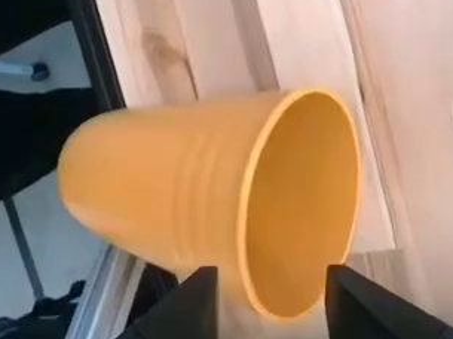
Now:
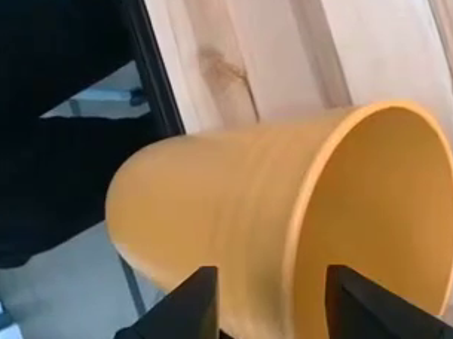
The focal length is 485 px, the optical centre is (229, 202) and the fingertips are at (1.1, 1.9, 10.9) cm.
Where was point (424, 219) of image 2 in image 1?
[333, 183]
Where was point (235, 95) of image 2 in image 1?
[176, 76]
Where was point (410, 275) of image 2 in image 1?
[325, 235]
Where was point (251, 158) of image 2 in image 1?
[198, 134]
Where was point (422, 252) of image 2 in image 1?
[332, 215]
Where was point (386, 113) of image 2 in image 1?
[310, 98]
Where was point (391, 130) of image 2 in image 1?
[313, 112]
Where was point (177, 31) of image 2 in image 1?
[123, 14]
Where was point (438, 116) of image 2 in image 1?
[347, 102]
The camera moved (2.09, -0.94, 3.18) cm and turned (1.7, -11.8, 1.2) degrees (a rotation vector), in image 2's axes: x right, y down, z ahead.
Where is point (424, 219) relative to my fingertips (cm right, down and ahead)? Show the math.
Same point in image 1: (333, 183)
Lens distortion: small
With the camera's turn undone = (333, 183) rotated by (-1.7, 11.8, -1.2) degrees = (444, 193)
Parallax in y = 193 − 219 = -26 px
Pixels from centre = 193 − 202 = -9 px
Depth = (focal length × move down − pixels from centre × move ahead) ÷ parallax = (485 × (-0.94) − (-9) × 3.18) ÷ (-26) = (-455.9 − (-28.62)) ÷ (-26) = -427.28 ÷ (-26) = 16.4 cm
Right of the camera = (x − centre x) × depth ÷ focal length = (424 − 229) × 16.4 ÷ 485 = 6.6 cm
Down from the camera = (y − centre y) × depth ÷ focal length = (219 − 202) × 16.4 ÷ 485 = 0.6 cm
Offset = (right, down, depth) − fingertips = (6.6, 0.6, 16.4) − (1.1, 1.9, 10.9) = (5.5, -1.3, 5.5) cm
Would closing now pinch that exact spot? no
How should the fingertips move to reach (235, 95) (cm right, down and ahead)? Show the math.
Same point in image 1: (176, 76)
Lens distortion: small
With the camera's turn undone = (176, 76) rotated by (-1.7, 11.8, -1.2) degrees = (274, 92)
Parallax in x = 274 − 235 = 39 px
Pixels from centre = 274 − 229 = 45 px
Depth = (focal length × move right − pixels from centre × move ahead) ÷ parallax = (485 × 2.09 − 45 × 3.18) ÷ 39 = (1013.65 − 143.1) ÷ 39 = 870.55 ÷ 39 = 22.3 cm
Right of the camera = (x − centre x) × depth ÷ focal length = (235 − 229) × 22.3 ÷ 485 = 0.3 cm
Down from the camera = (y − centre y) × depth ÷ focal length = (95 − 202) × 22.3 ÷ 485 = -4.9 cm
Offset = (right, down, depth) − fingertips = (0.3, -4.9, 22.3) − (1.1, 1.9, 10.9) = (-0.8, -6.8, 11.4) cm
Would closing now pinch that exact spot? no
